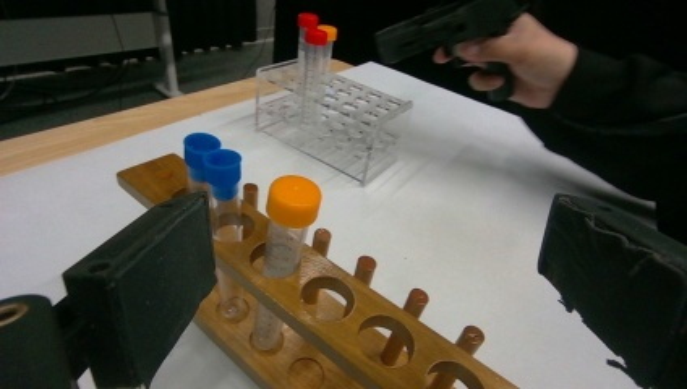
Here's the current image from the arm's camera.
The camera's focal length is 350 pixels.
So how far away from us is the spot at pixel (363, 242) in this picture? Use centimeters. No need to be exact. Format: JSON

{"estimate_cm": 30}

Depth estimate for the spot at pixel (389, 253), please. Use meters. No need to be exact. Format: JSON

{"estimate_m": 0.29}

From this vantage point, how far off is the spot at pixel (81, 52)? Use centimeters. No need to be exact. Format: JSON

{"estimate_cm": 144}

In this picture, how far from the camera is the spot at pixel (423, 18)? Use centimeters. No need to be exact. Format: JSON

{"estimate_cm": 35}

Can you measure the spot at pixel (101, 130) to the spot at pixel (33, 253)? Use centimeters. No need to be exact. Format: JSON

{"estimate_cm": 21}

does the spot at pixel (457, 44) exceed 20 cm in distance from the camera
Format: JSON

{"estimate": true}

